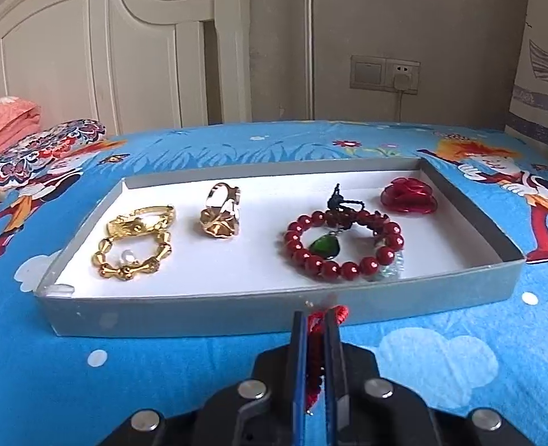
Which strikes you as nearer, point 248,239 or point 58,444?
point 58,444

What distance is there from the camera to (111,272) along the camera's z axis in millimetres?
224

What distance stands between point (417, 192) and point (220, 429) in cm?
24.8

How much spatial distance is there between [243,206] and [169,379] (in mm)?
173

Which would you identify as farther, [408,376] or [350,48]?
[350,48]

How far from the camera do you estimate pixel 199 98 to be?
89.7 cm

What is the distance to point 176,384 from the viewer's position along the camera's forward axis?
15.4cm

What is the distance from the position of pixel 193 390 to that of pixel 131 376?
36 mm

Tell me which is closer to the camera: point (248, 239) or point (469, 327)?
point (469, 327)

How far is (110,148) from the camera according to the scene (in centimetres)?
49.8

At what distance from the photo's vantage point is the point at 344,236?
253 mm

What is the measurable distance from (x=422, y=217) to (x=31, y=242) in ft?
1.21

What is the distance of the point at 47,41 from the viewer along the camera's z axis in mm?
897

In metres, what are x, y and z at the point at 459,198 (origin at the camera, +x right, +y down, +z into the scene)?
(0.146, -0.021, 0.246)

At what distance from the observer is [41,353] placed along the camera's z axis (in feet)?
0.55

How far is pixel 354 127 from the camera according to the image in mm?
533

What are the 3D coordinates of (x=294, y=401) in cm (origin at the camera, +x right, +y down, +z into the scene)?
(0.4, 4.1, 7.2)

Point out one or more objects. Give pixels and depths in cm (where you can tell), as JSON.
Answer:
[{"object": "patterned pillow", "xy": [42, 149], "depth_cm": 65.3}, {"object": "red bead bracelet", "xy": [345, 244]}, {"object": "red cord bracelet", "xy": [317, 362]}, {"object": "grey tray", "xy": [261, 312], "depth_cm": 17.0}]
